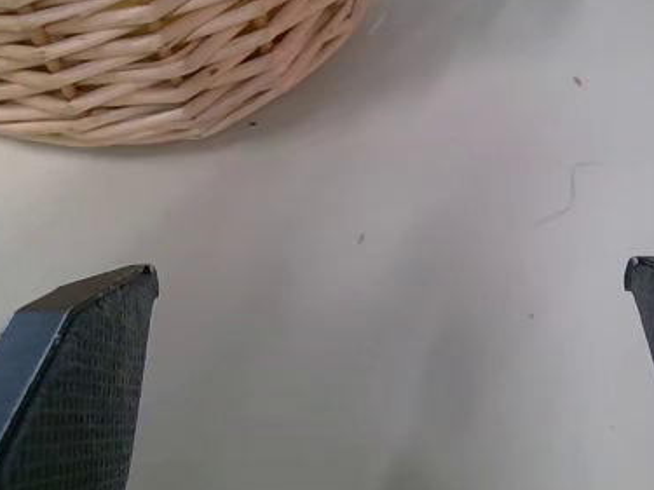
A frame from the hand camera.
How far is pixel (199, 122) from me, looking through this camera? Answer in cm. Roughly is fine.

Pixel (199, 122) sits about 21 cm away.

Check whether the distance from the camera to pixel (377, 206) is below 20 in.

Yes

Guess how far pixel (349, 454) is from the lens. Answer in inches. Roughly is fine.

Somewhere near 6 in.

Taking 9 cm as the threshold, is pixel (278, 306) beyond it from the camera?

Yes

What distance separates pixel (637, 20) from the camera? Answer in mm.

Pixel (637, 20) sits about 290 mm away.

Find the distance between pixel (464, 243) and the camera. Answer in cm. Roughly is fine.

Maybe 20 cm.

